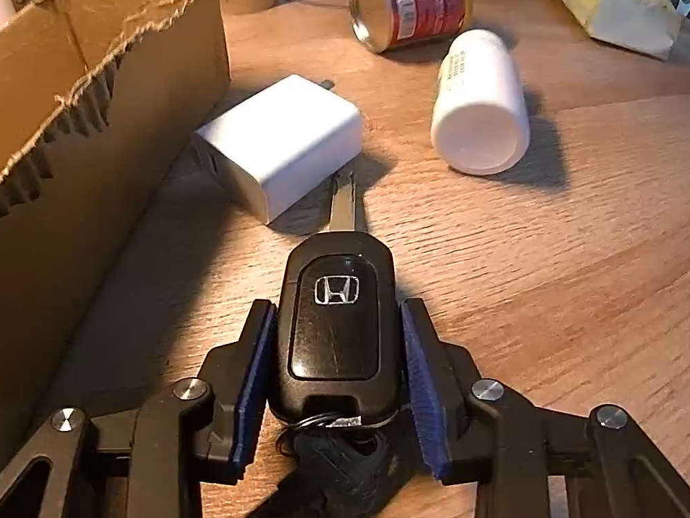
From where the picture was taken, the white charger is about 16.3 centimeters away.
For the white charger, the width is 6.2 centimeters.
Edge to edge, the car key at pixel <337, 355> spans 3.2 centimeters.
